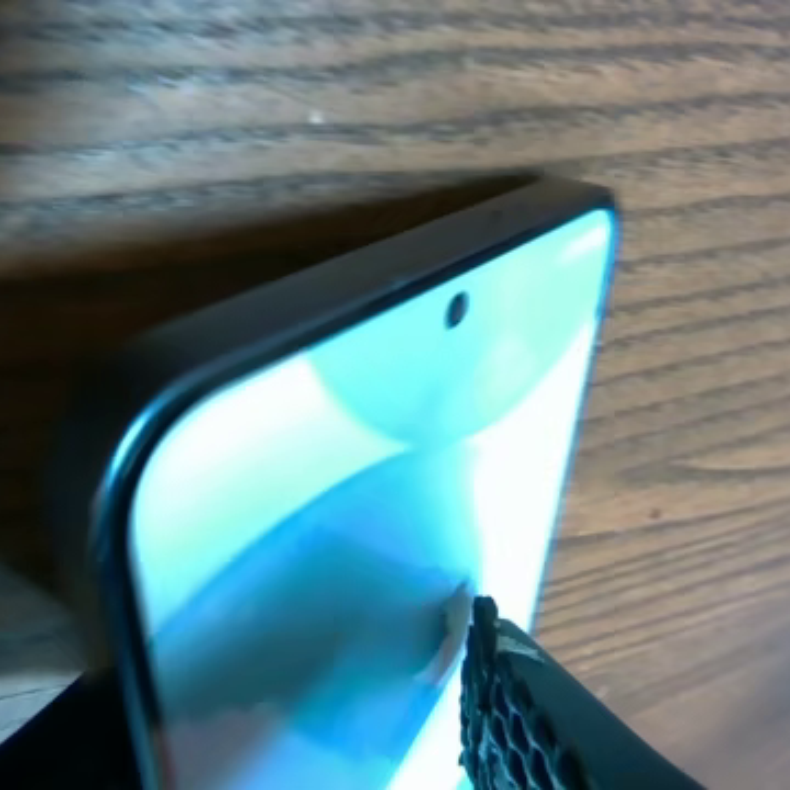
Q: tool tip to the phone at pixel (x=312, y=468), distance please
A: 37 mm.
